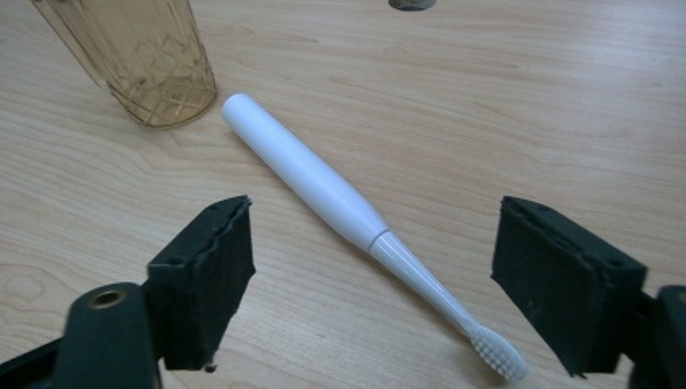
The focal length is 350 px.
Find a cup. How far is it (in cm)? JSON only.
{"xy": [131, 39], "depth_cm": 20.9}
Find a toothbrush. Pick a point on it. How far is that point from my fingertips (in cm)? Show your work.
Where the fingertips would meet: pixel (369, 221), depth ≈ 11.2 cm
Toothbrush: pixel (322, 188), depth ≈ 19.0 cm
Ahead = object depth − fingertip depth = 19.0 − 11.2 = 7.8 cm
Right of the fingertips ≈ -1.9 cm
Down from the fingertips ≈ -1.2 cm
Straight-line distance = √(ahead² + right² + down²) = √(7.8² + (-1.9)² + (-1.2)²) = 8.1 cm
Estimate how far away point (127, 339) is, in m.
0.05
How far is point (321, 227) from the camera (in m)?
0.20
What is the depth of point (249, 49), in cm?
32.7
